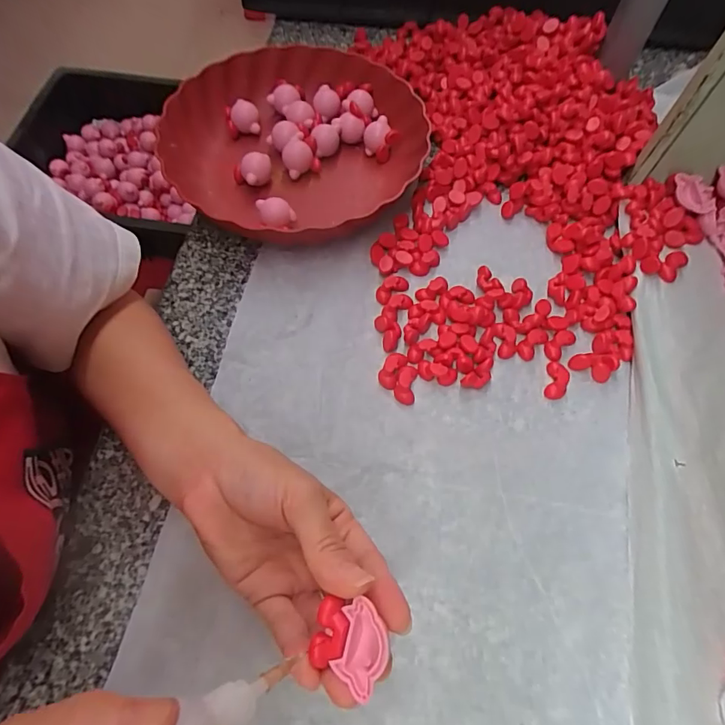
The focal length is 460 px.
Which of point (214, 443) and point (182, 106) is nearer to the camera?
point (214, 443)

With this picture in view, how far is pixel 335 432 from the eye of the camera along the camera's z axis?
0.343m

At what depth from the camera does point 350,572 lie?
204 millimetres

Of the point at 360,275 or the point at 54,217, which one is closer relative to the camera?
the point at 54,217

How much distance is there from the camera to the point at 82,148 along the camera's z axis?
79.0 centimetres

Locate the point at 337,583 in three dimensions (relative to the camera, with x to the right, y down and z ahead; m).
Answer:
(-0.011, 0.097, 0.202)

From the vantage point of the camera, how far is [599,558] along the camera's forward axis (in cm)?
31.4

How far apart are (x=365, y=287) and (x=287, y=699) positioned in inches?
11.81

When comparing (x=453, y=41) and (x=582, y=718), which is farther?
(x=453, y=41)

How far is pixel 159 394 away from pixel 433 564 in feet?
0.685

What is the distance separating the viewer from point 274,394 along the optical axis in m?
0.354

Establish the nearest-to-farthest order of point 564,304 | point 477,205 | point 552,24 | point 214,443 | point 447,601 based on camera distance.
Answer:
point 214,443, point 447,601, point 564,304, point 477,205, point 552,24

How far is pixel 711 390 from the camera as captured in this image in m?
0.340

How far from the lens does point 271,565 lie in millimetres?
241

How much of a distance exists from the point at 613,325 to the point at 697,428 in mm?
103

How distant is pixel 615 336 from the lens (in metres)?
0.383

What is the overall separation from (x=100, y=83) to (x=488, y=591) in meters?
0.951

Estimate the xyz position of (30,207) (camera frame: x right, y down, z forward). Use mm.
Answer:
(-176, -82, 245)

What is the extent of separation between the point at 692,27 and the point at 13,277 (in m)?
0.730

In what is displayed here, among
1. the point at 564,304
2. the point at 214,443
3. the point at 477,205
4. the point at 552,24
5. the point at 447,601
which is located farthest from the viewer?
the point at 552,24

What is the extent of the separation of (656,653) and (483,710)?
0.108 metres

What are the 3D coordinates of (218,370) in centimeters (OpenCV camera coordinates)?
(-11.5, 0.6, 37.1)

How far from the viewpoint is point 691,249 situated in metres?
0.398
